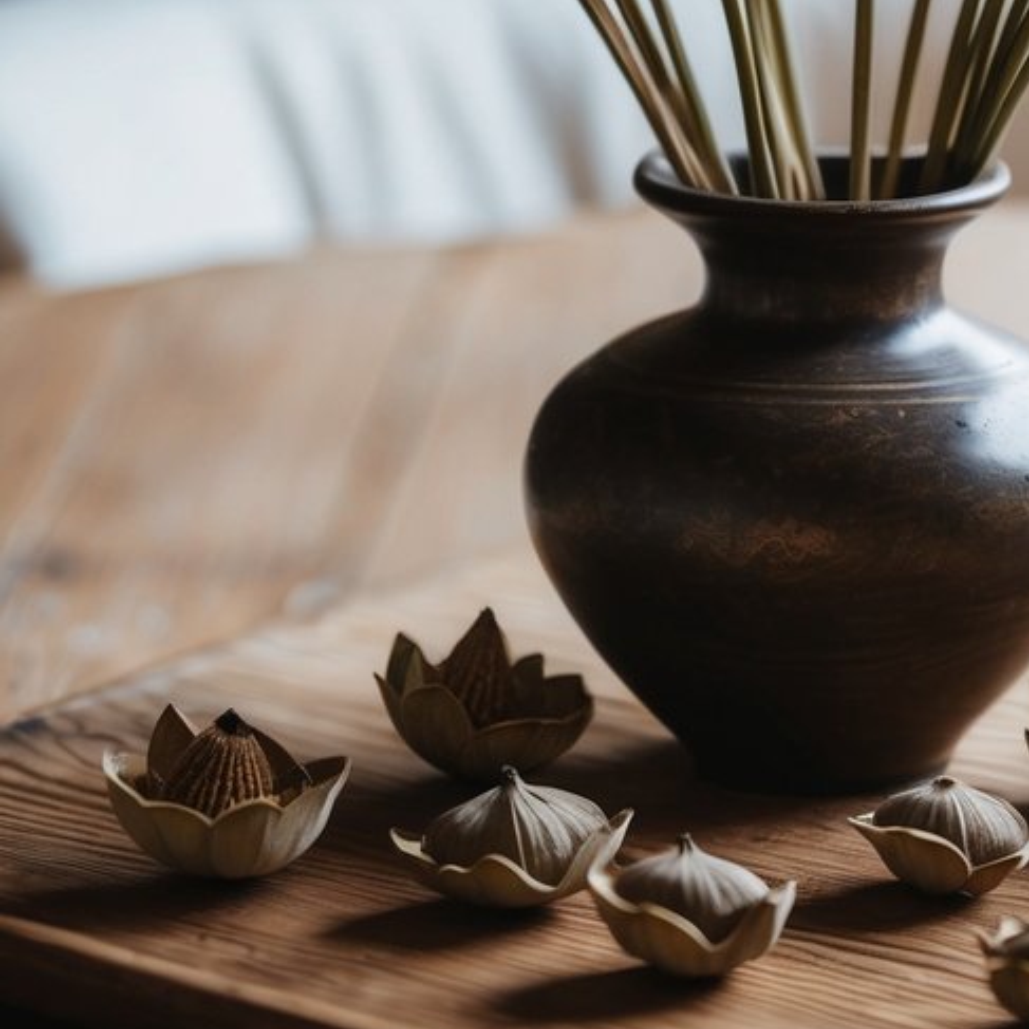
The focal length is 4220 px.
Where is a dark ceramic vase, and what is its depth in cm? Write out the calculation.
Pixel: (818, 493)
Endpoints: (825, 791), (829, 165)
Apparent size = sqrt((829 - 825)^2 + (791 - 165)^2) = 626 px
Real size: about 16.8 cm
Distance = focal length * real size / apparent size = 4220 * 16.8 / 626 = 113.3 cm
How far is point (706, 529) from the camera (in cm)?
111.6
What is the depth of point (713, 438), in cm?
112.5
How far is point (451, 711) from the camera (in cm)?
114.4
